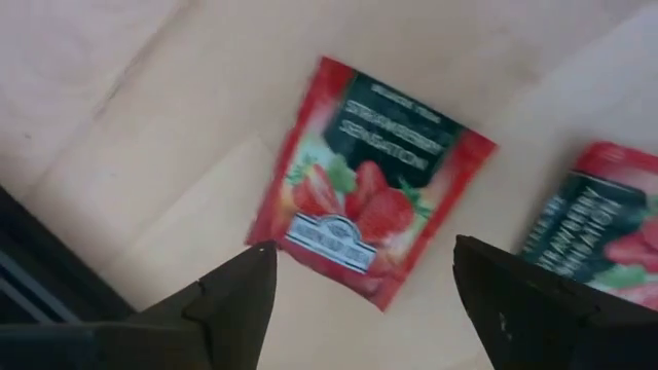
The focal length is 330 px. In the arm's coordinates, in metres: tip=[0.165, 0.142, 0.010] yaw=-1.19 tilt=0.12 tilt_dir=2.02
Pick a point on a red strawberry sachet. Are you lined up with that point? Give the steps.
Red strawberry sachet: pixel (380, 160)
Where the gripper would land: (364, 228)
Gap right in the picture ≈ 0.005 m
Gap up in the picture ≈ 0.025 m
Picture right, in the arm's axes = (cos(yaw), sin(yaw)) = (cos(-1.19), sin(-1.19)) = (0.372, -0.928)
Picture up, in the arm's axes = (-sin(yaw), cos(yaw)) = (0.928, 0.372)
Move = gap right * picture right + gap up * picture up = 0.005 * (0.372, -0.928) + 0.025 * (0.928, 0.372) = (0.025, 0.005) m
Goal = tip + move = (0.165, 0.142) + (0.025, 0.005) = (0.190, 0.147) m
Length of the move = sqrt(0.025^2 + 0.005^2) = 0.025 m
Lined up (within 0.02 m)? 0.025 >= 0.02, so no
